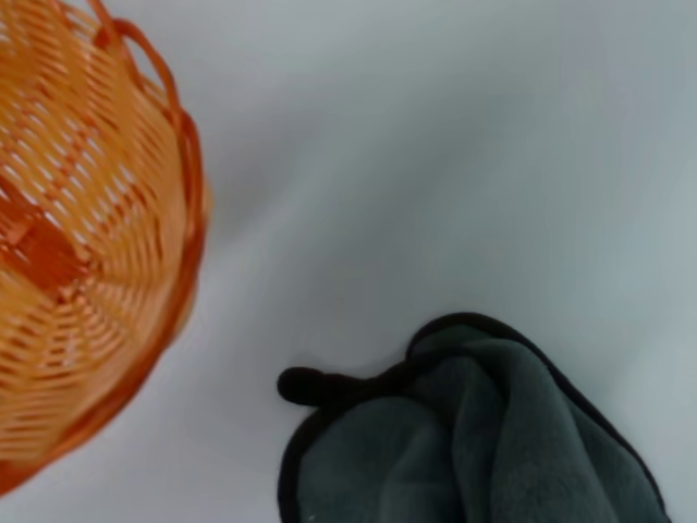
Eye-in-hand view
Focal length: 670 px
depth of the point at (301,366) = 270 millimetres
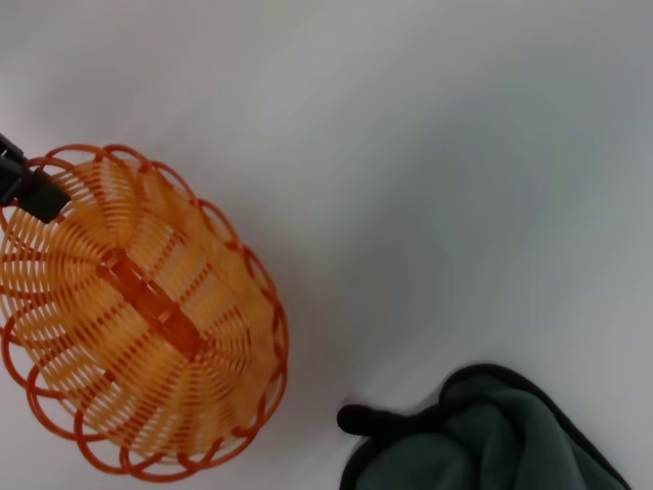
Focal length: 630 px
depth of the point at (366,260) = 336 millimetres
